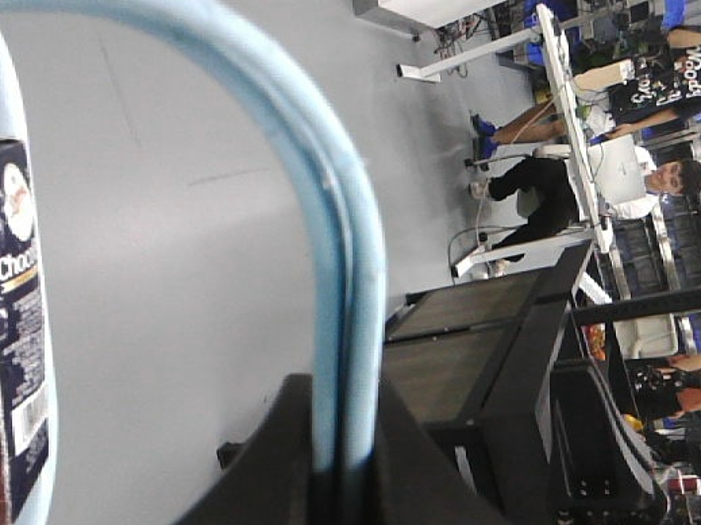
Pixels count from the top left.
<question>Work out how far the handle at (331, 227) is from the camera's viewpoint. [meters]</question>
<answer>The depth is 0.089 m.</answer>
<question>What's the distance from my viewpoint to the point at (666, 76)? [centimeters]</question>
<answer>335.4 cm or so.</answer>
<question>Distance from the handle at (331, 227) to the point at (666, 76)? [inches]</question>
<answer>Best guess: 147.3 in.</answer>
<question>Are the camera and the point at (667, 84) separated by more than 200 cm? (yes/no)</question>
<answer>Yes.</answer>
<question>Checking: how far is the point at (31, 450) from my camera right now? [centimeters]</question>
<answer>It's roughly 23.8 cm from the lens.</answer>
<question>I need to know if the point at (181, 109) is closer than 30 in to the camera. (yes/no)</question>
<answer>No.</answer>
